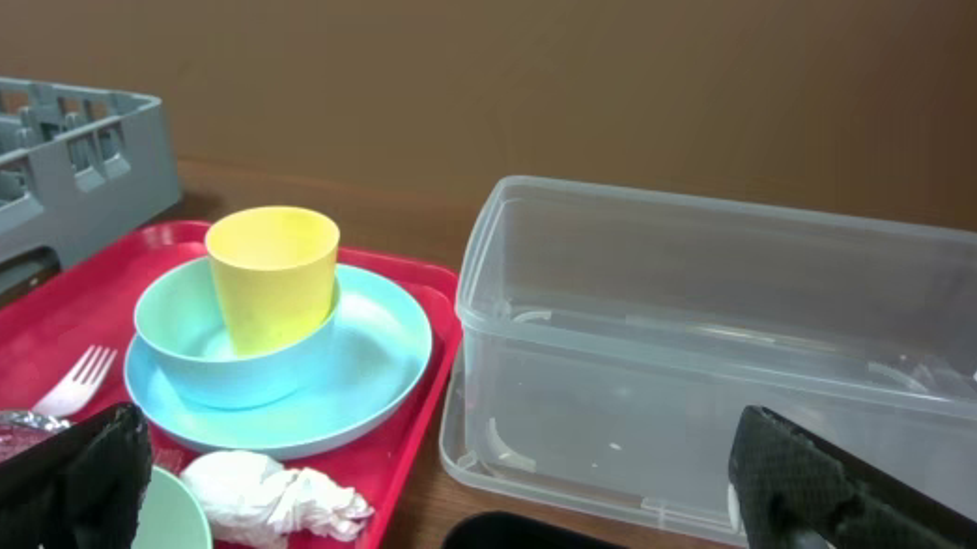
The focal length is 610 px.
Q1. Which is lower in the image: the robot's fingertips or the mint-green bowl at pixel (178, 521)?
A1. the mint-green bowl at pixel (178, 521)

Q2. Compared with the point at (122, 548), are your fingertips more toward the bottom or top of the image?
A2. top

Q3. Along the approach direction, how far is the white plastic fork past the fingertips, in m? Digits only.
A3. 0.194

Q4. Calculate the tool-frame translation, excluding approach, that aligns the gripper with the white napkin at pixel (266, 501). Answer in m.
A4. left 0.077, down 0.155

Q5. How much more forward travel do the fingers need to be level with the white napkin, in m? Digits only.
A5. 0.115

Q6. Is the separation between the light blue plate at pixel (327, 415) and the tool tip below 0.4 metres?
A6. yes

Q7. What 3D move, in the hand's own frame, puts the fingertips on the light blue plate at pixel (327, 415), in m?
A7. left 0.066, down 0.178, forward 0.192

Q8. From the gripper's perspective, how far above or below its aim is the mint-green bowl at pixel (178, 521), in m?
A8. down 0.139

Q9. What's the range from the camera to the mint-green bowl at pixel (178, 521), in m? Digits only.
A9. 0.238

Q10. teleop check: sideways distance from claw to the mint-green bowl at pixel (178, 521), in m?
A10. left 0.104

